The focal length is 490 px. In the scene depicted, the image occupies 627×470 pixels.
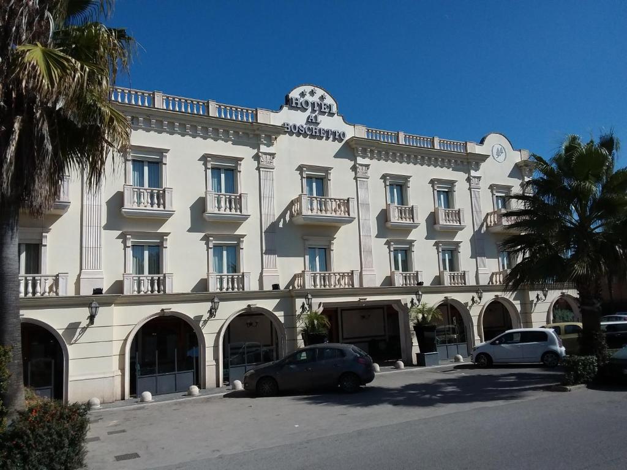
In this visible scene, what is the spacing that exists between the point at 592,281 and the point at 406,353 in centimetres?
953

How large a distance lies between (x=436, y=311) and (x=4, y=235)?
1758 centimetres

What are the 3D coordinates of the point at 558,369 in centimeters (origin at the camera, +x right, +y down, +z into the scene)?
(917, 503, 1839)

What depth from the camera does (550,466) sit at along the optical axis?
7289 mm

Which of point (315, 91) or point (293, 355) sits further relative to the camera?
point (315, 91)

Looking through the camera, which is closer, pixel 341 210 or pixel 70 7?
pixel 70 7

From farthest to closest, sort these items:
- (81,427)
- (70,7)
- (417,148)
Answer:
(417,148)
(70,7)
(81,427)

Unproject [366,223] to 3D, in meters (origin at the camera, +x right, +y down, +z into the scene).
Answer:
(2.39, -0.51, 22.14)

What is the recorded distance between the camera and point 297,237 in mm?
20500

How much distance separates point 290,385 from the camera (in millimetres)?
15211

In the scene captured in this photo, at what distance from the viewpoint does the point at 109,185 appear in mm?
17375

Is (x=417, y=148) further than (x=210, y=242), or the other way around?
(x=417, y=148)

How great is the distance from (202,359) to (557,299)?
19639 millimetres

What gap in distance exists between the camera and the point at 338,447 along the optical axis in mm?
8961

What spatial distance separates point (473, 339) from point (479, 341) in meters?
0.39

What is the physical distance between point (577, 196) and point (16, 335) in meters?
14.5

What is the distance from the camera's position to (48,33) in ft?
30.1

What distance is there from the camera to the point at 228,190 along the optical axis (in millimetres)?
19719

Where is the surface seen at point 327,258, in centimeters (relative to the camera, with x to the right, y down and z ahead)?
(62, 102, 2120)

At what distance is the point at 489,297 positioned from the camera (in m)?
24.6

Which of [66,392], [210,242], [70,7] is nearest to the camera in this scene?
[70,7]

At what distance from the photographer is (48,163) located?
8.88 m

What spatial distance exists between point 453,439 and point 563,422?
2713mm
